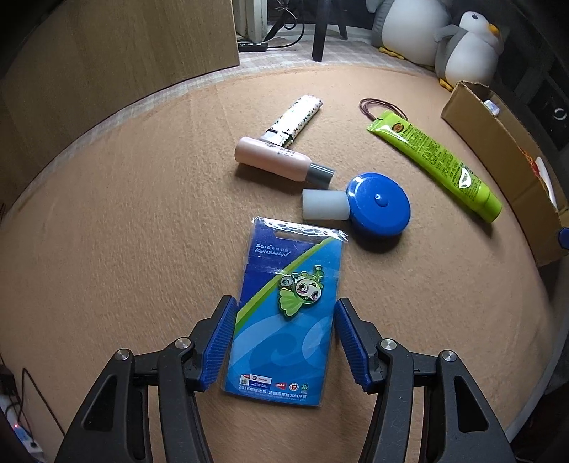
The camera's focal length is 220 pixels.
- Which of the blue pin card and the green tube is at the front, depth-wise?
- the blue pin card
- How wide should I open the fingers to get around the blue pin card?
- 54 millimetres
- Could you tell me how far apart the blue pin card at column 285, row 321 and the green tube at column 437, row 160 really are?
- 189 millimetres
